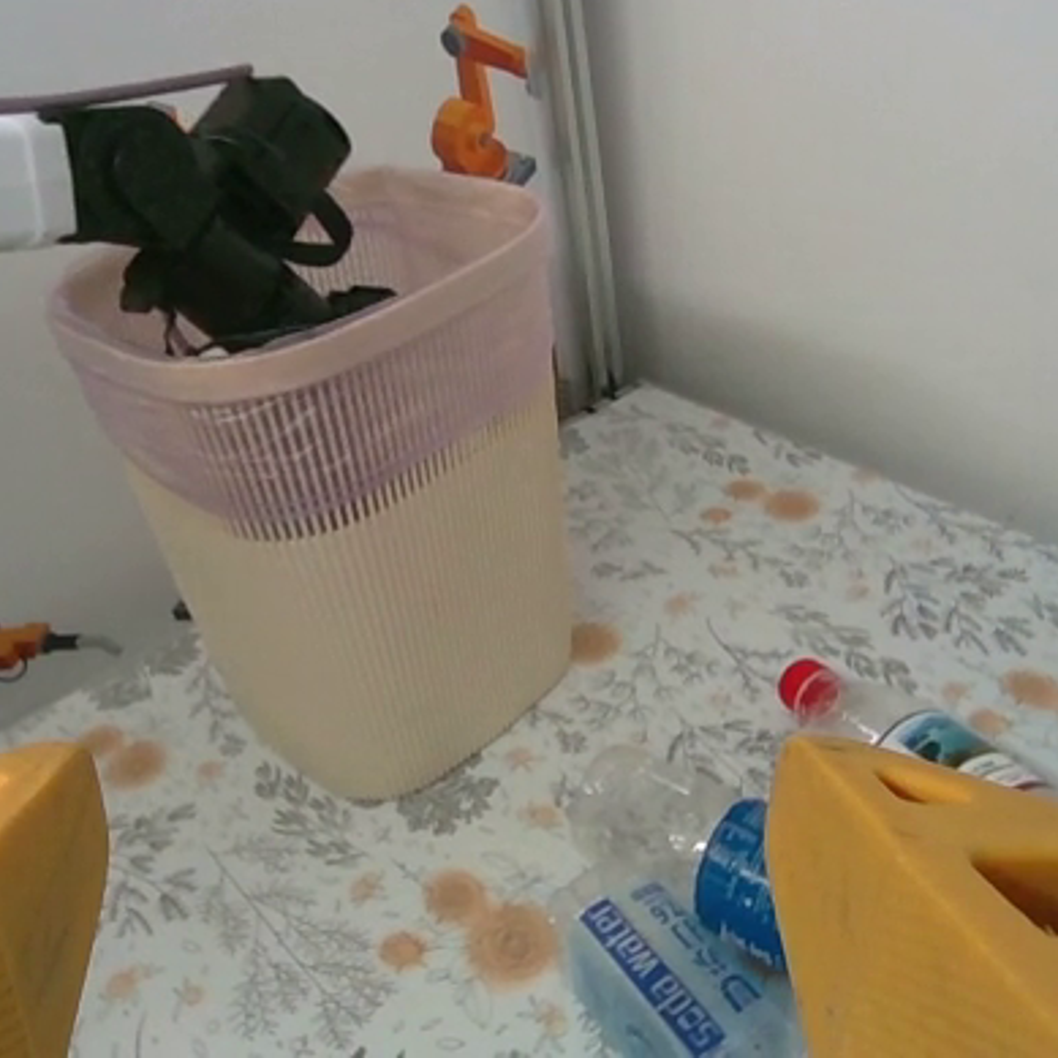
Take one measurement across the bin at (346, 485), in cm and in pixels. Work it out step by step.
Real size ≈ 22.9 cm
Opposite edges: (165, 550), (556, 427)
Size in the image = √((556 - 165)² + (550 - 427)²) = 410 px
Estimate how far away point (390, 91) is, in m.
0.856
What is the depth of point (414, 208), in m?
0.685
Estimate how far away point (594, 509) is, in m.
0.846
